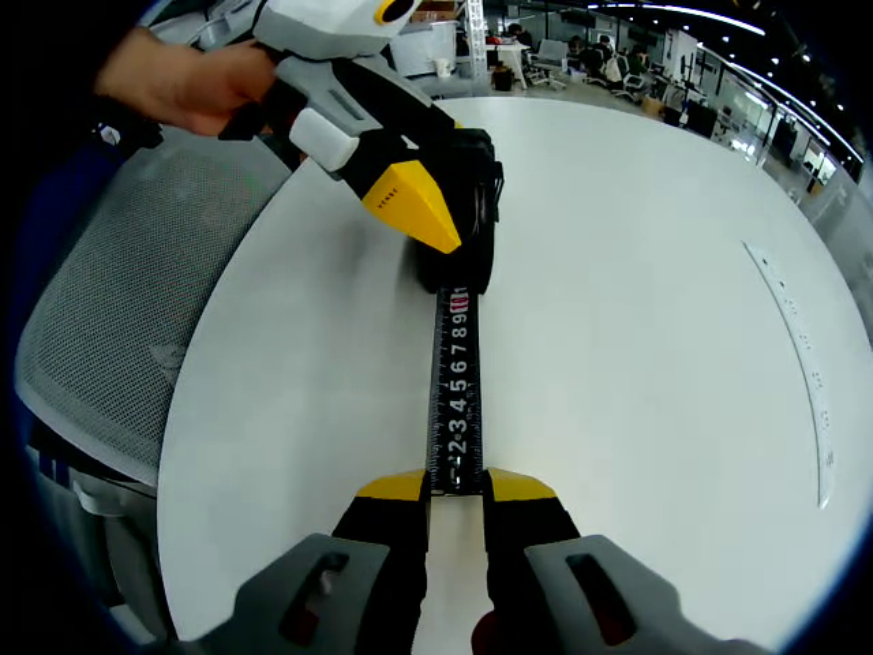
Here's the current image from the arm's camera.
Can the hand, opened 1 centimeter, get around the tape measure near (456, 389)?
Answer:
No
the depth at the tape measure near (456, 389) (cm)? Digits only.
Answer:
13.2
